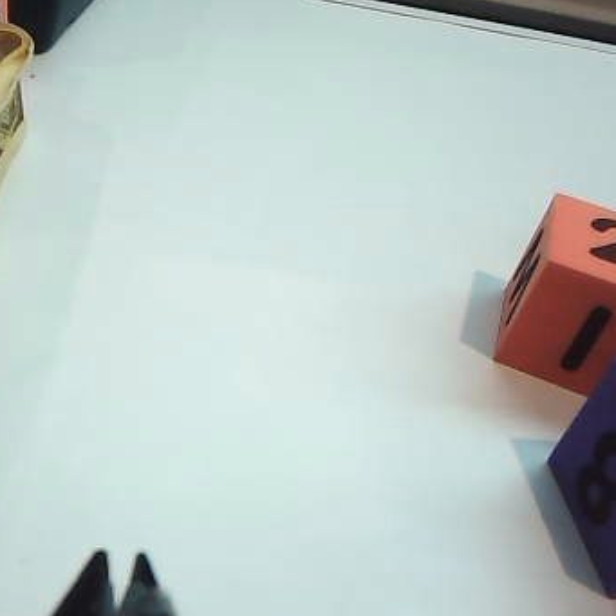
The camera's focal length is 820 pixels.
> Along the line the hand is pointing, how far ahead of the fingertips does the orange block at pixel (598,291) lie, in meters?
0.177m
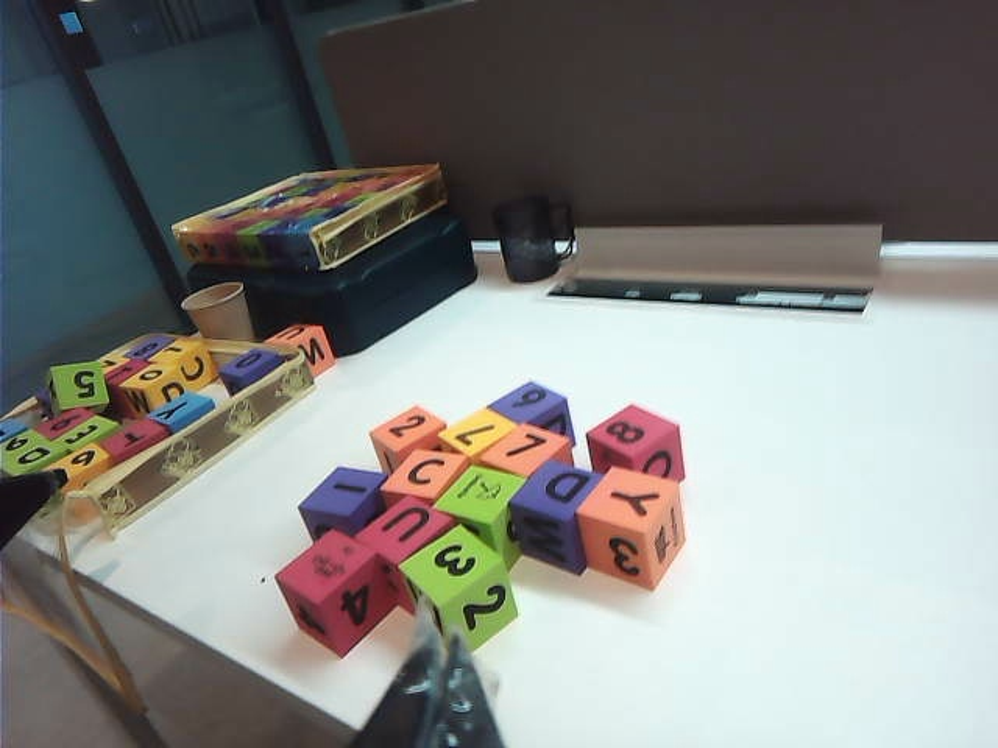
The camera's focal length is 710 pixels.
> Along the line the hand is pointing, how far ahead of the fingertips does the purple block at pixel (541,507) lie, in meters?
0.296m
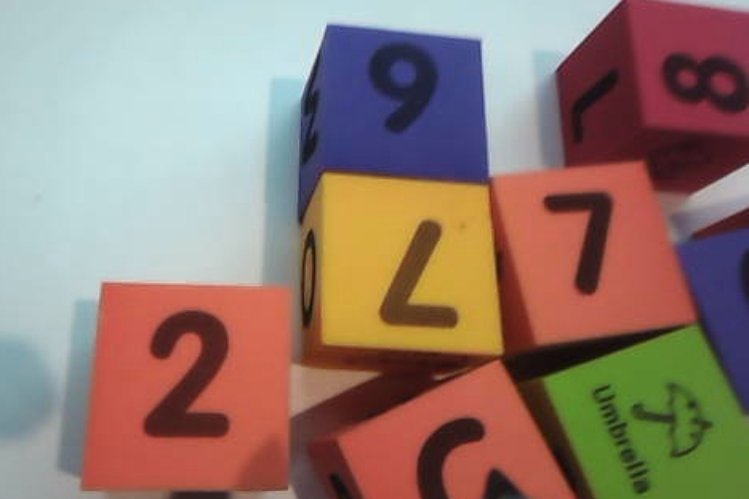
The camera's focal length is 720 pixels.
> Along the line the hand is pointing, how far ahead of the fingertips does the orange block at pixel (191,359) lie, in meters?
0.077m
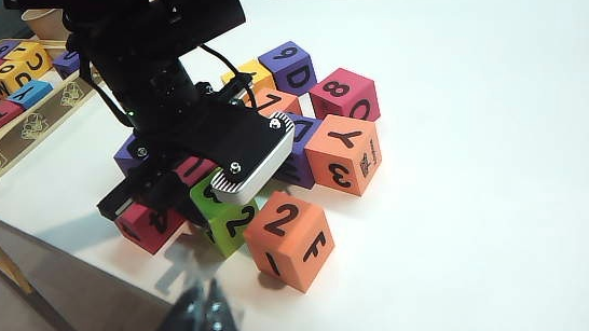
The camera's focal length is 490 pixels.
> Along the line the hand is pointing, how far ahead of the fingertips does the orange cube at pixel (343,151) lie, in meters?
0.293m
